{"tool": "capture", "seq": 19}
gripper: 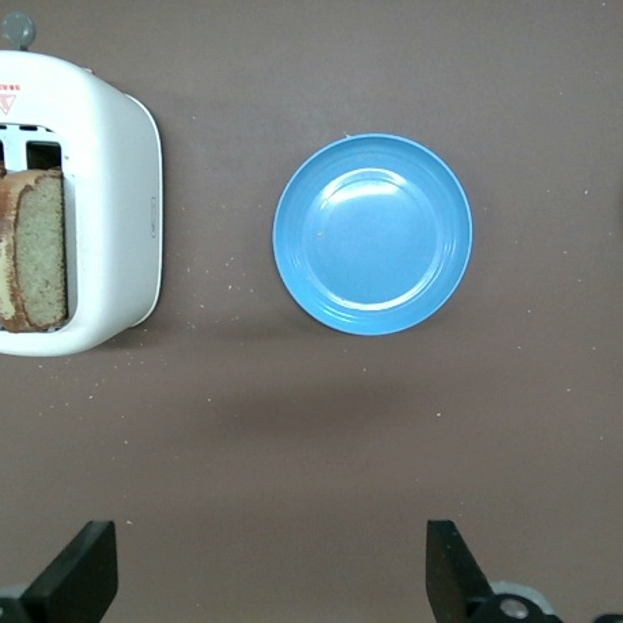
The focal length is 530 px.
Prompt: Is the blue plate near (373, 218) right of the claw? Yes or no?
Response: yes

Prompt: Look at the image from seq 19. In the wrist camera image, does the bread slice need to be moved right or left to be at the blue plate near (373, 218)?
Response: right

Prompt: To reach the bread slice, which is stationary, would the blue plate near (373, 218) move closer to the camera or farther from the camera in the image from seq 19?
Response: closer

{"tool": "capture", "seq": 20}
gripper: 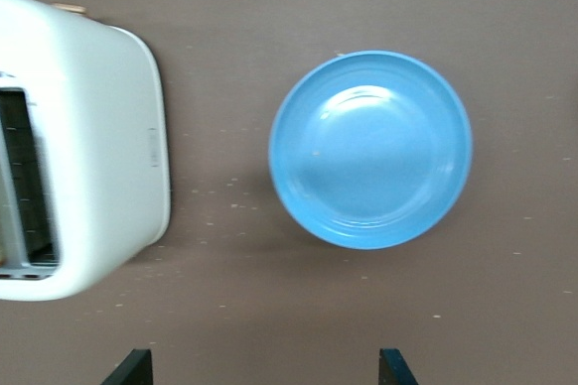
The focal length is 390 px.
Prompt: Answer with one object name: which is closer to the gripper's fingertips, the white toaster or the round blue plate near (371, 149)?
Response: white toaster

